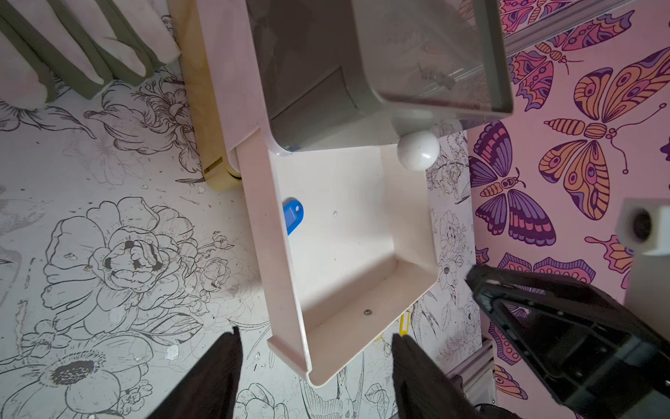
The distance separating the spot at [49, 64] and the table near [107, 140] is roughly 6 cm.
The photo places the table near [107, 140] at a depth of 20 cm.
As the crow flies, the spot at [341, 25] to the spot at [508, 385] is 89 cm.
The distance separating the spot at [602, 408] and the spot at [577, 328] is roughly 4 cm.
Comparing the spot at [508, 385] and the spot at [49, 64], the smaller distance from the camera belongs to the spot at [49, 64].
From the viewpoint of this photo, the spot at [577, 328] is 18 cm away.
